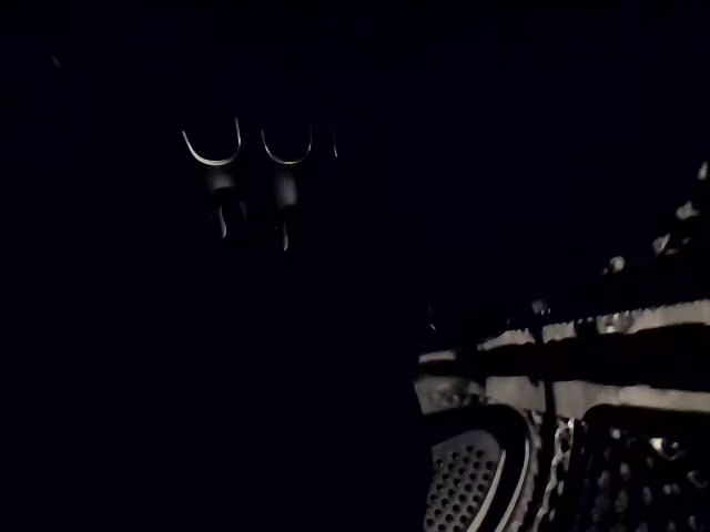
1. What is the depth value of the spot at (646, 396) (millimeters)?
114 mm
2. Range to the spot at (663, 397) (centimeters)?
10.9 cm
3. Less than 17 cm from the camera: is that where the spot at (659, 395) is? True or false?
True
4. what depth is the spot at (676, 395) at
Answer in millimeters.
105 mm
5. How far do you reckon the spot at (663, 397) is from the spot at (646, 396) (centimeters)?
0.5 cm
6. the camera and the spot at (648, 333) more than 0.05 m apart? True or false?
True
